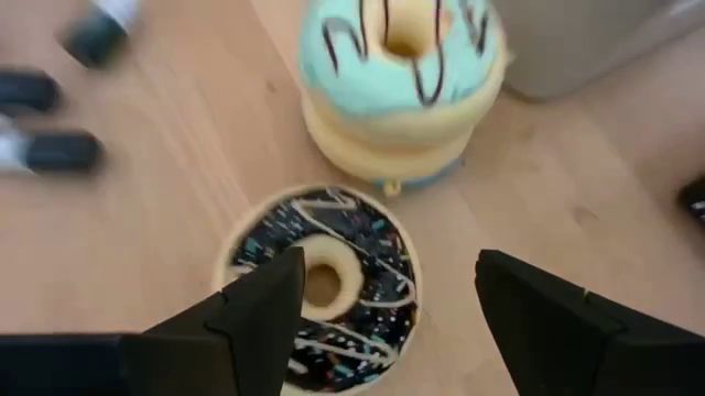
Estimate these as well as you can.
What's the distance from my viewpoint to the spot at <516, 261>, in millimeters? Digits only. 93
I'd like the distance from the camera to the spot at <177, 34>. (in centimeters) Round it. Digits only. 20
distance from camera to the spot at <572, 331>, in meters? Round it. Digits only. 0.06
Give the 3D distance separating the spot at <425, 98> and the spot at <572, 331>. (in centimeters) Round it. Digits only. 9
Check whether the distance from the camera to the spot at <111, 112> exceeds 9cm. yes
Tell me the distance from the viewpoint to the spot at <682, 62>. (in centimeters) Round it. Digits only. 23
